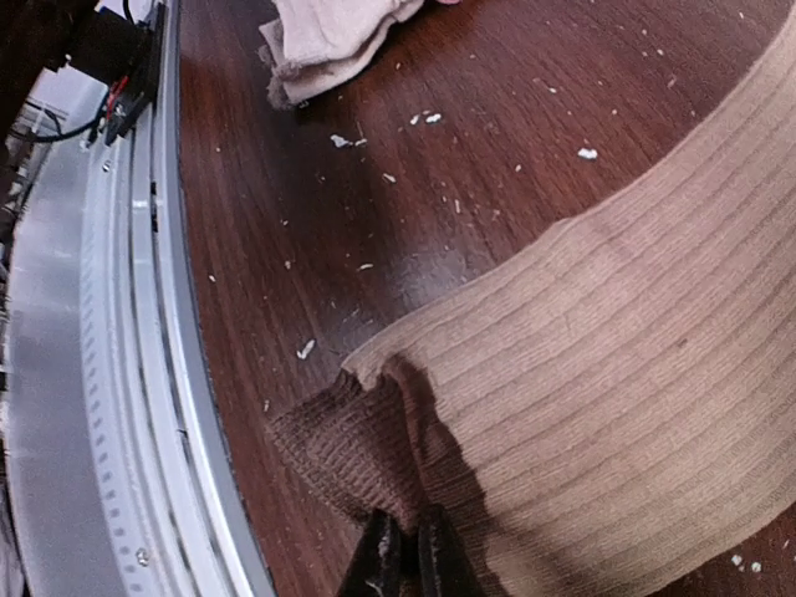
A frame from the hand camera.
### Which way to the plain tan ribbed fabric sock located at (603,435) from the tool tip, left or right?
Right

